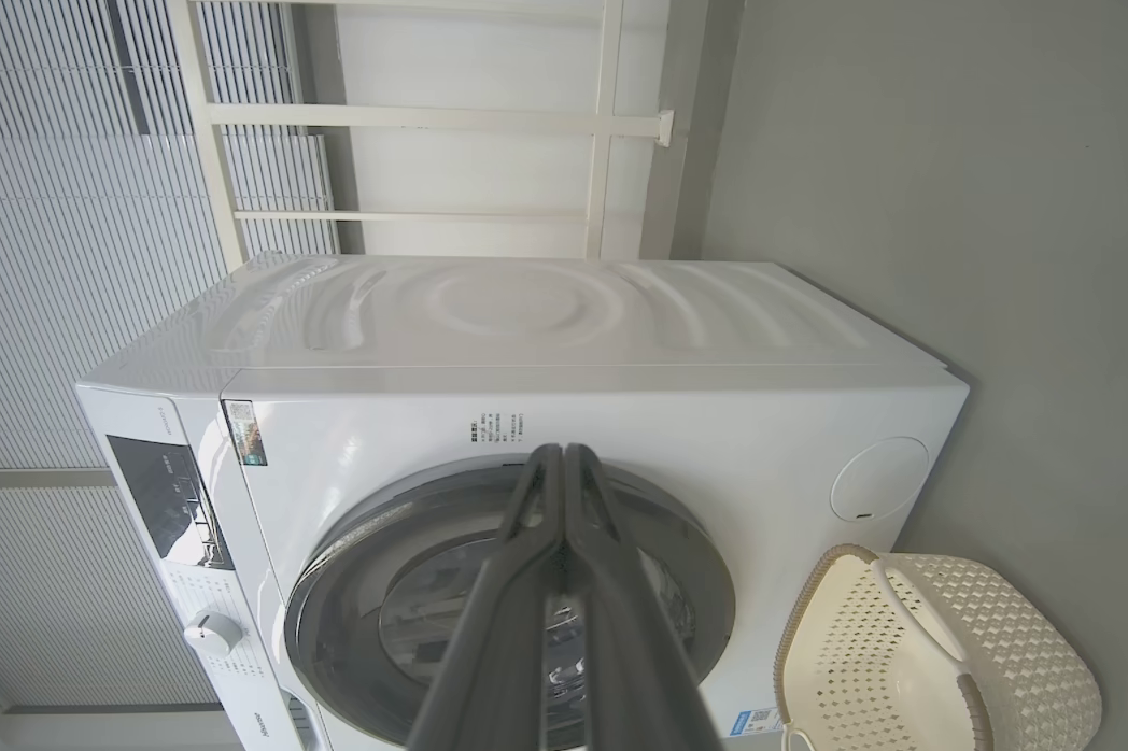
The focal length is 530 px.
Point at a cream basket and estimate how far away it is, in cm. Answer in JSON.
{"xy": [930, 674], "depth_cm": 59.6}
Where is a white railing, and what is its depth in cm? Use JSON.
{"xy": [212, 114], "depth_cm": 108.6}
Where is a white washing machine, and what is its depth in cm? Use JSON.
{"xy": [327, 410], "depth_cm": 45.5}
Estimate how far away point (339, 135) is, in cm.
127.4
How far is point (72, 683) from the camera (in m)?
2.076
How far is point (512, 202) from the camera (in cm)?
137.6
